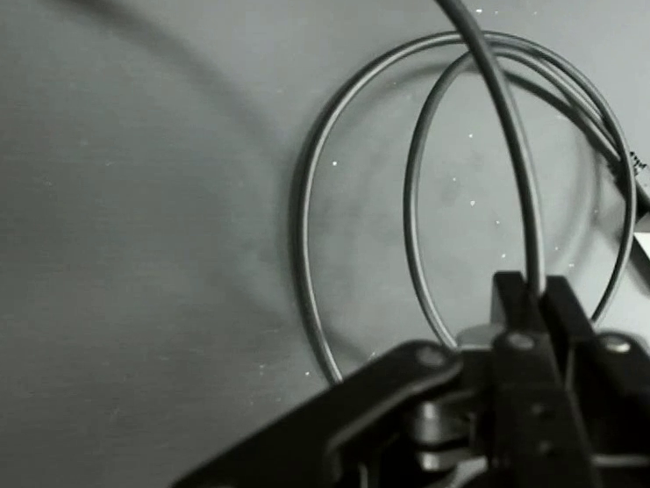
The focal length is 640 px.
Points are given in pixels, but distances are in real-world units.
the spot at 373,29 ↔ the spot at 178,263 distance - 12.4cm
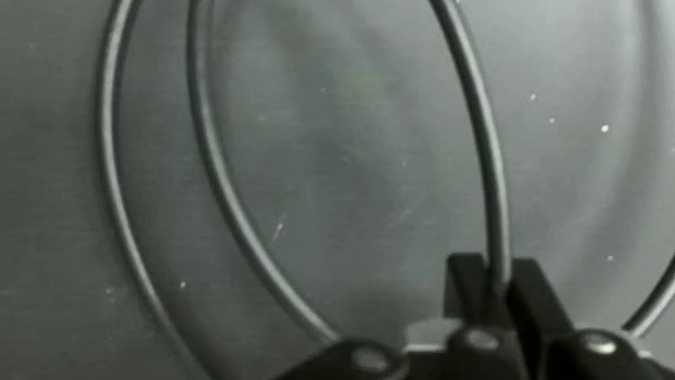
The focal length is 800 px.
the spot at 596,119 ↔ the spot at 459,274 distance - 8.2cm
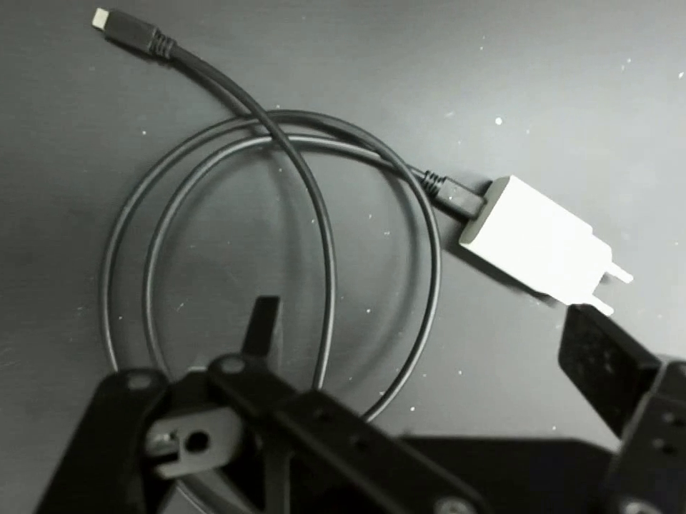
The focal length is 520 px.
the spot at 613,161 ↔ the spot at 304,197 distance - 16.1cm
